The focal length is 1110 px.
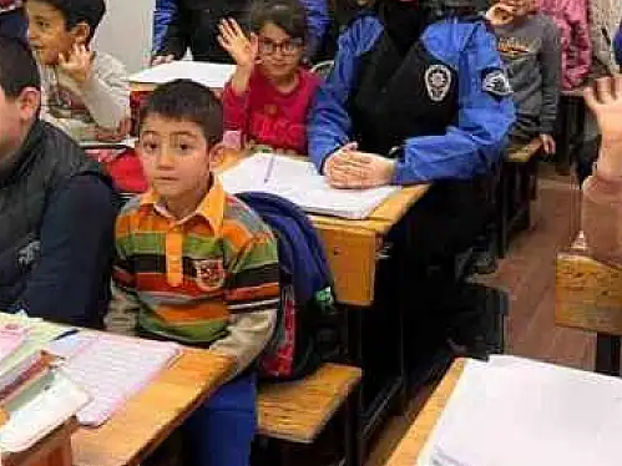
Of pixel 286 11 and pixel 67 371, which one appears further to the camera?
pixel 286 11

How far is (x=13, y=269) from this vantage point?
6.88 ft

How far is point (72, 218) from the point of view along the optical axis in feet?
6.78

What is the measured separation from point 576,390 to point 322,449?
1304 millimetres

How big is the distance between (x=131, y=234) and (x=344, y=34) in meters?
1.22

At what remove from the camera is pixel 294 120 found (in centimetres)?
319

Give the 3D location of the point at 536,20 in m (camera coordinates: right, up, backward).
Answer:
(0.91, 0.86, -4.40)

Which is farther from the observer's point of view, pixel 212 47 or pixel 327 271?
pixel 212 47

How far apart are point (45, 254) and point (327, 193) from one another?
84 centimetres

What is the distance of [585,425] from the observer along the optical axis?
1455mm

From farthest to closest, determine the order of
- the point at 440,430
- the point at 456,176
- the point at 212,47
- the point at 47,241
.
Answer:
the point at 212,47 → the point at 456,176 → the point at 47,241 → the point at 440,430

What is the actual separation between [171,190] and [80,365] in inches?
21.1

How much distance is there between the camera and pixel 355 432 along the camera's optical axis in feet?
8.73

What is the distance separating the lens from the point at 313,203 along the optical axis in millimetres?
2638

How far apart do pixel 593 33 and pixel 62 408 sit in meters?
4.07

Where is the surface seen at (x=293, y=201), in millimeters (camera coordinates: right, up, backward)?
(-40, 75, -2628)

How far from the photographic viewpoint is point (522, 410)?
149 cm

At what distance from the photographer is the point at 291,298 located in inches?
88.1

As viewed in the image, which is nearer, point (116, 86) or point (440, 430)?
point (440, 430)

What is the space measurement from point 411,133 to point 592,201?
1.19 m

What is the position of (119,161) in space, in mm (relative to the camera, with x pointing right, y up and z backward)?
(-486, 184, -2879)

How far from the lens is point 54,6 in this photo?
10.2 feet

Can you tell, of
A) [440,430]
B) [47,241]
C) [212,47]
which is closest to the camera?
[440,430]
